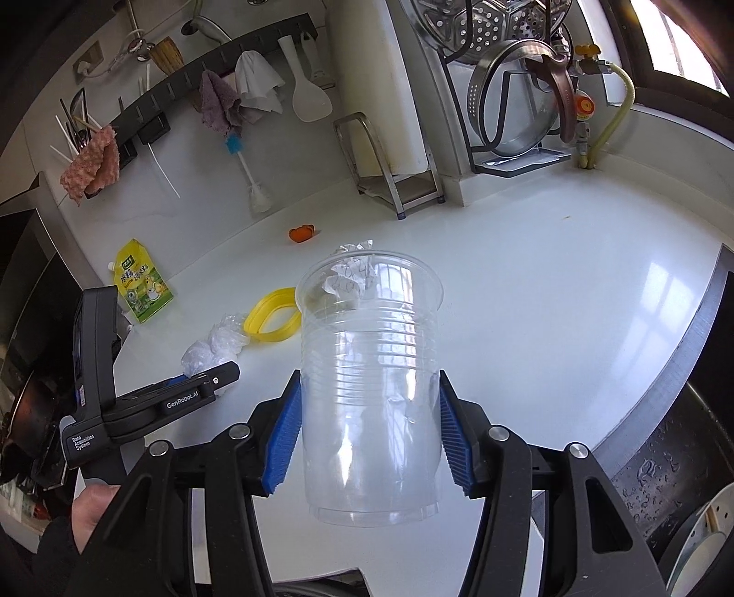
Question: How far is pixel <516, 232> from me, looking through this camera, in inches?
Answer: Somewhere near 11.2 in.

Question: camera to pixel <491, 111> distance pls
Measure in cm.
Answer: 24.1 cm.

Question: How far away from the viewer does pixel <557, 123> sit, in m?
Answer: Close to 0.279 m.

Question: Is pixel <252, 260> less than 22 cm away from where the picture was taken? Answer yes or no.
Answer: no

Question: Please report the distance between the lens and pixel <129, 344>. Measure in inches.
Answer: Looks like 18.5 in.

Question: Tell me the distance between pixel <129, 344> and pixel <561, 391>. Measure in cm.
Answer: Roughly 74.4 cm in a straight line.

